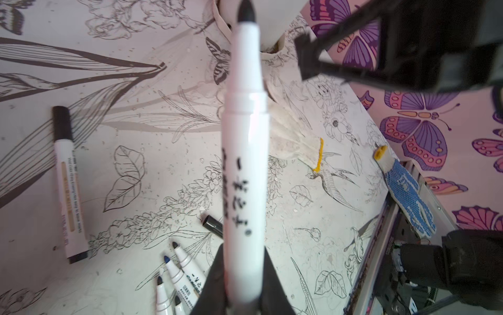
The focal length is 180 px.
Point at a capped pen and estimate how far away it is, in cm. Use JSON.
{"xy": [68, 185], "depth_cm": 15.7}
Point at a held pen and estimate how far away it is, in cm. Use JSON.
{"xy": [244, 152], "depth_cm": 4.6}
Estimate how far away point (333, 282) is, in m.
0.27
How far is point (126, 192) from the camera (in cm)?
18.6
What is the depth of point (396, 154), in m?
0.54
